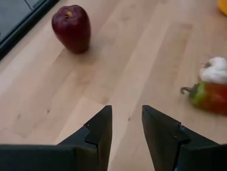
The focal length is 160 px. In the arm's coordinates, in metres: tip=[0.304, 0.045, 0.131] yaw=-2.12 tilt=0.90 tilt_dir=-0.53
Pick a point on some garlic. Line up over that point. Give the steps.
Garlic: pixel (215, 69)
Spot straight below the gripper: (122, 151)
Error right in the picture ≈ 0.145 m
Error up in the picture ≈ 0.108 m
Picture right, in the arm's axes = (cos(yaw), sin(yaw)) = (cos(-2.12), sin(-2.12)) = (-0.522, -0.853)
Picture up, in the arm's axes = (-sin(yaw), cos(yaw)) = (0.853, -0.522)
Move = error right * picture right + error up * picture up = 0.145 * (-0.522, -0.853) + 0.108 * (0.853, -0.522) = (0.016, -0.180) m
Goal = tip + move = (0.304, 0.045) + (0.016, -0.180) = (0.320, -0.135) m
Length of the move = sqrt(0.016^2 + (-0.180)^2) = 0.181 m
Already lined up (within 0.02 m)? 0.181 >= 0.02, so no
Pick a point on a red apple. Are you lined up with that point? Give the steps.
Red apple: pixel (71, 28)
Spot straight below the gripper: (122, 151)
Error right in the picture ≈ -0.082 m
Error up in the picture ≈ 0.183 m
Picture right, in the arm's axes = (cos(yaw), sin(yaw)) = (cos(-2.12), sin(-2.12)) = (-0.522, -0.853)
Picture up, in the arm's axes = (-sin(yaw), cos(yaw)) = (0.853, -0.522)
Move = error right * picture right + error up * picture up = -0.082 * (-0.522, -0.853) + 0.183 * (0.853, -0.522) = (0.199, -0.026) m
Goal = tip + move = (0.304, 0.045) + (0.199, -0.026) = (0.503, 0.019) m
Length of the move = sqrt(0.199^2 + (-0.026)^2) = 0.201 m
Lined up (within 0.02 m)? 0.201 >= 0.02, so no
